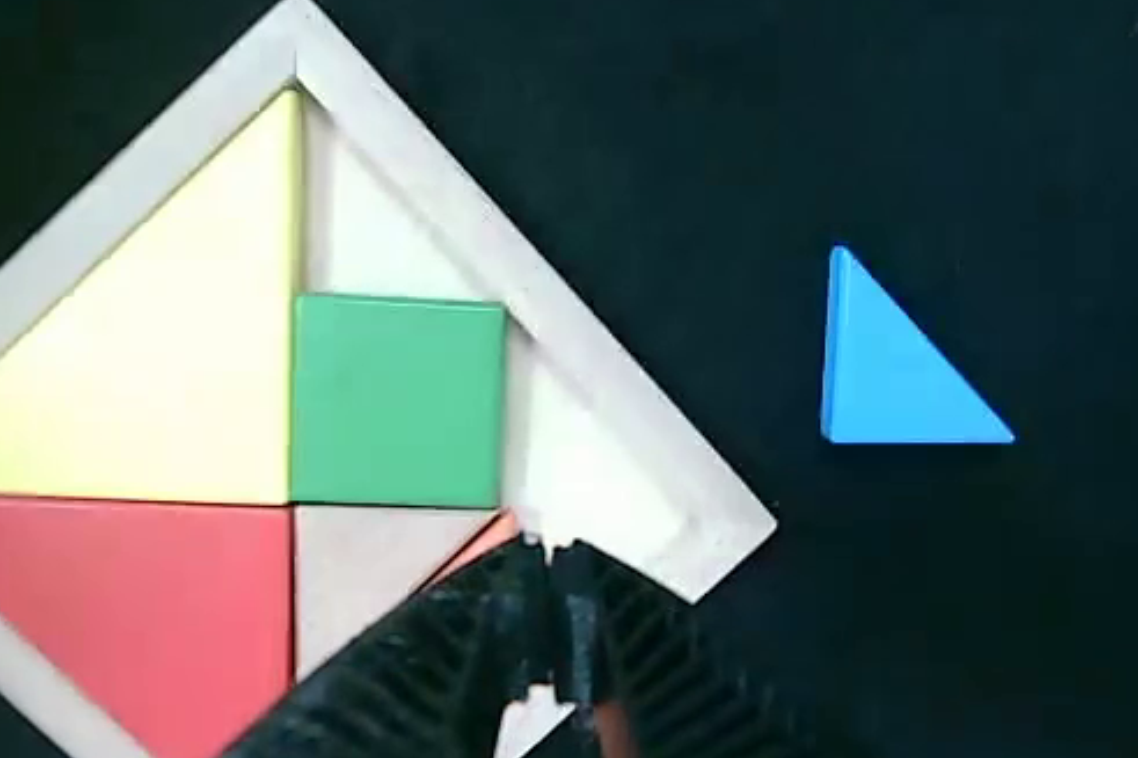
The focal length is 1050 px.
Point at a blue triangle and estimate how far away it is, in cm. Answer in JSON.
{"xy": [891, 374], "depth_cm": 18.6}
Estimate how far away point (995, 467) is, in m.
0.199
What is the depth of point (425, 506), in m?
0.185
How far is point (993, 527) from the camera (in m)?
0.201
